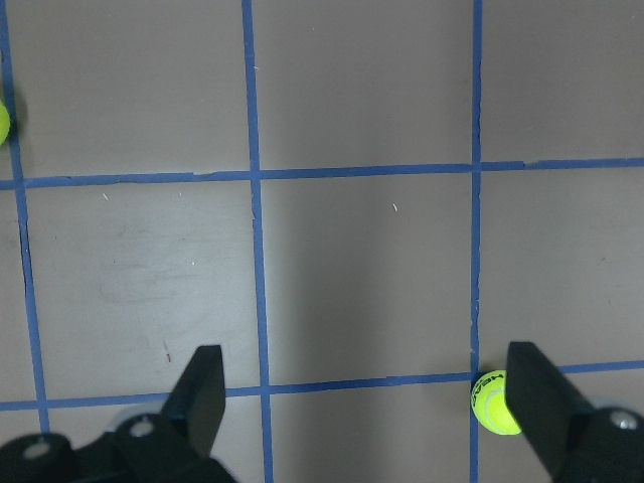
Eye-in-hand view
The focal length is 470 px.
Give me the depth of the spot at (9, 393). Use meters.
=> 0.499
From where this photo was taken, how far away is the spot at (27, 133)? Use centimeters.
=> 46.7
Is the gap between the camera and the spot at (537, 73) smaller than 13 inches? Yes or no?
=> No.
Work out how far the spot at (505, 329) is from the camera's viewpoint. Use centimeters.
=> 53.6
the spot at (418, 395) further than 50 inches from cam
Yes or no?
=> No.
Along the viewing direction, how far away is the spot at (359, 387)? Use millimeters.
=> 530
